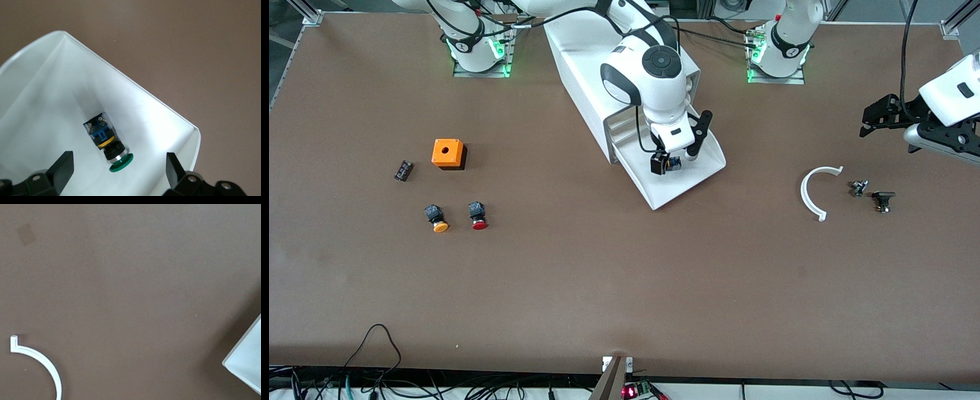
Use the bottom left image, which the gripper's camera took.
the spot at pixel (125, 250) observed depth	58 centimetres
the spot at pixel (48, 317) depth from viewpoint	56 centimetres
range to the spot at pixel (247, 367)	55 centimetres
the spot at pixel (249, 301) depth	62 centimetres
range to the spot at pixel (48, 389)	57 centimetres
lens-to-spot at pixel (140, 263) distance	58 centimetres
the spot at pixel (18, 214) range from camera	55 centimetres
distance the spot at pixel (249, 301) to the spot at pixel (48, 317)	35 centimetres
